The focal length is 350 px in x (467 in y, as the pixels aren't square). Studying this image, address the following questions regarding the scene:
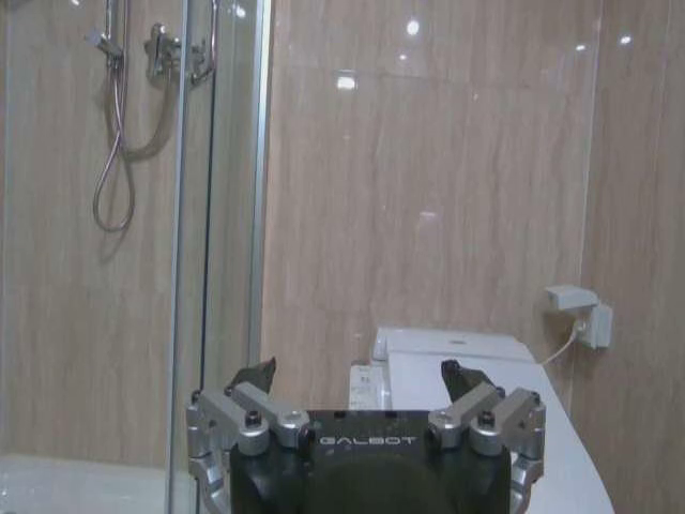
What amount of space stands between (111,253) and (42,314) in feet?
0.87

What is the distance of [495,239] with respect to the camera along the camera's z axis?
3.670ft

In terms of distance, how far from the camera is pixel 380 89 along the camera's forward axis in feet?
3.61

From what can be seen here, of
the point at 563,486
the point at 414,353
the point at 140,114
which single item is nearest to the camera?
the point at 563,486

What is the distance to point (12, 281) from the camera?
1.10 meters

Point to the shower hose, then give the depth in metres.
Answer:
(117, 138), 1.098 metres

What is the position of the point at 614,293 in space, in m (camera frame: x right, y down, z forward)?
(0.766, 0.062, 0.983)

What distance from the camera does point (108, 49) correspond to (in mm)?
1034

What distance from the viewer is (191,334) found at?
2.508 ft

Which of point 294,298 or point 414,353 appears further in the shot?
point 294,298

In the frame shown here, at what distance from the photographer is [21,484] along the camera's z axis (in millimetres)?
1056

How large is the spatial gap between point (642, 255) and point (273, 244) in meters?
1.03

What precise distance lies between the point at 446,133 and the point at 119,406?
1235 millimetres

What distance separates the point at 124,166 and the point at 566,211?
4.666 ft

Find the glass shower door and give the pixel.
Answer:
[219, 215]

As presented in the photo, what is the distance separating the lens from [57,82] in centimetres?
109.7

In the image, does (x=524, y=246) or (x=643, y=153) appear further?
(x=524, y=246)

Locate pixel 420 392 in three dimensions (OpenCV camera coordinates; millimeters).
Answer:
(157, 205, 745)

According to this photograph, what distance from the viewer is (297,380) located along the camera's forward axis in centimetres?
113.9

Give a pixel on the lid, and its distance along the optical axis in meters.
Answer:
[569, 467], 0.612 meters
